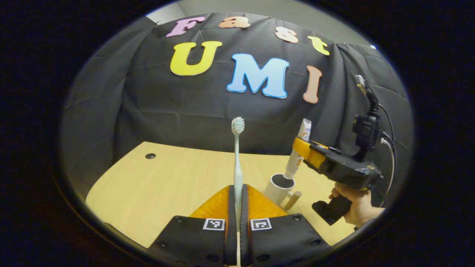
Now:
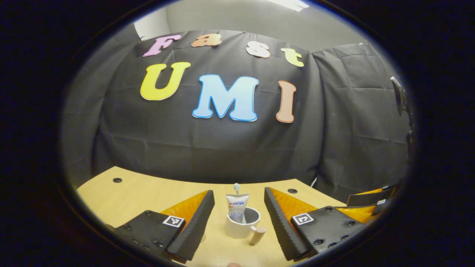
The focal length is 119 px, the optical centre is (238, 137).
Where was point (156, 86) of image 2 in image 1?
[188, 63]
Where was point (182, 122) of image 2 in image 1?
[216, 95]
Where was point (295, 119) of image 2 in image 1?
[319, 101]
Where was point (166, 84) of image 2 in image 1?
[198, 60]
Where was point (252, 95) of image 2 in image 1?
[283, 75]
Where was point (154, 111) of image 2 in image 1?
[187, 86]
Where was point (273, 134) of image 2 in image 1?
[299, 112]
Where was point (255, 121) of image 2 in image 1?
[285, 99]
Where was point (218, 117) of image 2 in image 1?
[251, 92]
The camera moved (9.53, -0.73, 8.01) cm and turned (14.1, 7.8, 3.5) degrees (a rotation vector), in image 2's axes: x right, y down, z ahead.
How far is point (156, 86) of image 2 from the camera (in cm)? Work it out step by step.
Match in image 1: (188, 63)
Lens distortion: too large to triangulate
Depth by eye ≈ 62.9 cm
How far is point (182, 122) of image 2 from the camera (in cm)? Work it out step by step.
Match in image 1: (216, 95)
Lens distortion: too large to triangulate
Depth by eye ≈ 68.1 cm
